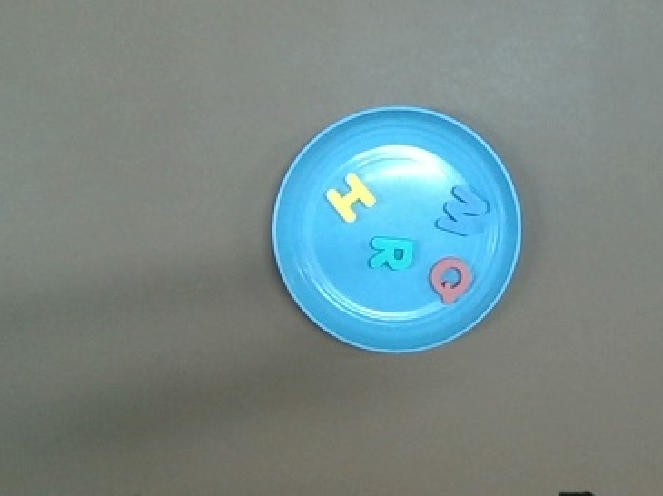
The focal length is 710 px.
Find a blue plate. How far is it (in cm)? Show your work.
Position in the image: (398, 213)
Opposite edges: (273, 229), (520, 229)
Apparent size = 520 - 273 = 247 px
True size ~ 19.8 cm
Distance from the camera = focal length * true size / apparent size = 710 * 19.8 / 247 = 56.9 cm
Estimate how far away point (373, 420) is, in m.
0.605
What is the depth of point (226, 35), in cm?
56.0
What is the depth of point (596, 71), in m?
0.577
